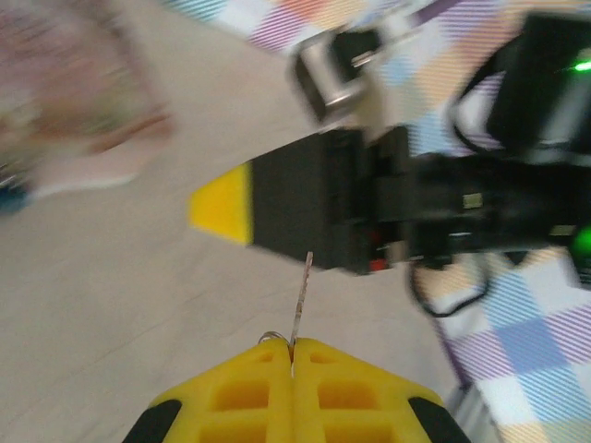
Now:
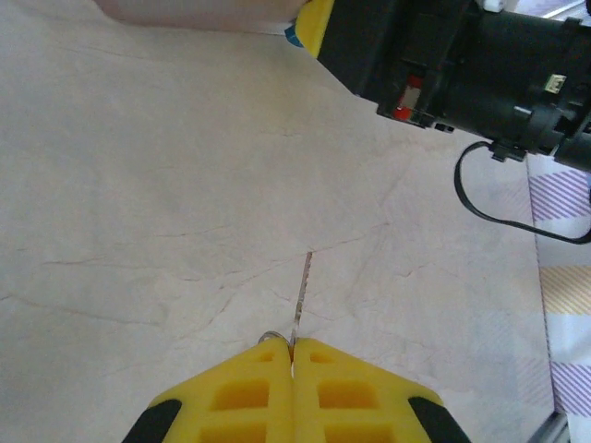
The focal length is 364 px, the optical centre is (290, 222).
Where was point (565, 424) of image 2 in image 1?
[476, 391]
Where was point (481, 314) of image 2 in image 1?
[341, 332]
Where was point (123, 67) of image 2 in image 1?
out of view
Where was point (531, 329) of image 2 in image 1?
[411, 322]
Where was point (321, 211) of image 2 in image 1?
[110, 315]
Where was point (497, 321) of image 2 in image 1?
[364, 331]
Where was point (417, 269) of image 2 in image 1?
[247, 322]
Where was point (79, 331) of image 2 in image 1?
out of view
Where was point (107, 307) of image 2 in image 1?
out of view
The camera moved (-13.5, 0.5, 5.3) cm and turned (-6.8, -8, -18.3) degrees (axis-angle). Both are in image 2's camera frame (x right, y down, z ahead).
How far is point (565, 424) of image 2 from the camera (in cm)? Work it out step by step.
Match in image 1: (476, 391)
Lens distortion: small
With the camera's turn undone = (476, 391) rotated by (6.8, 8, 18.3) degrees = (472, 409)
Disparity in x = 472 − 565 = -93 px
Pixels from centre = 472 − 290 = 182 px
Depth = (focal length × move right − pixels from centre × move ahead) / disparity = (364 × (-13.5) − 182 × 5.3) / (-93) = (-4914 − 964.6) / (-93) = -5878.6 / (-93) = 63.2 cm
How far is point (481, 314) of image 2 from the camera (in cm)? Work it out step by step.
Match in image 1: (341, 332)
Lens distortion: small
With the camera's turn undone = (341, 332) rotated by (6.8, 8, 18.3) degrees = (360, 307)
Disparity in x = 360 − 481 = -121 px
Pixels from centre = 360 − 290 = 70 px
Depth = (focal length × move right − pixels from centre × move ahead) / disparity = (364 × (-13.5) − 70 × 5.3) / (-121) = (-4914 − 371) / (-121) = -5285 / (-121) = 43.7 cm
